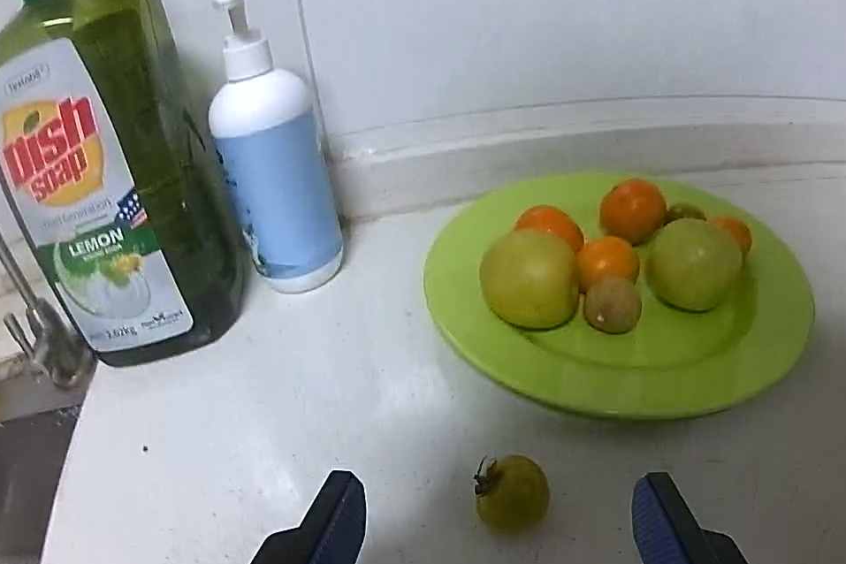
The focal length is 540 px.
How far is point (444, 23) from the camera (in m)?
0.32
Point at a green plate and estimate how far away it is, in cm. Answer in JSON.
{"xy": [770, 352], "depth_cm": 24.5}
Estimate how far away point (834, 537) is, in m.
0.19
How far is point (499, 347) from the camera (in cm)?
25.5
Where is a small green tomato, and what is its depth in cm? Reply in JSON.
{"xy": [512, 493], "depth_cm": 19.2}
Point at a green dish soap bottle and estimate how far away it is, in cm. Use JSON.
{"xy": [102, 177], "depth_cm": 20.4}
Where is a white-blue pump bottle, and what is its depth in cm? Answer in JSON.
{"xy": [275, 167], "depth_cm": 26.4}
